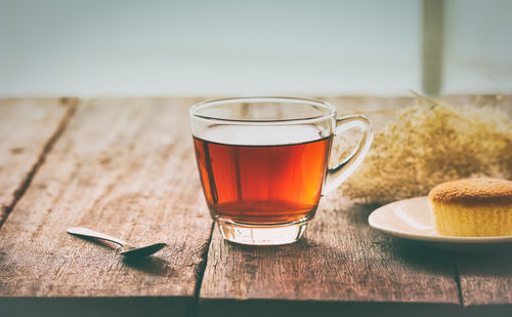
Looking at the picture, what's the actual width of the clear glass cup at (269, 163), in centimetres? 9.9 cm
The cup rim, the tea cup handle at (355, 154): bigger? The cup rim
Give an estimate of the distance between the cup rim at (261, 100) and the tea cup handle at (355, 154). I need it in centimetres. 6.6 cm
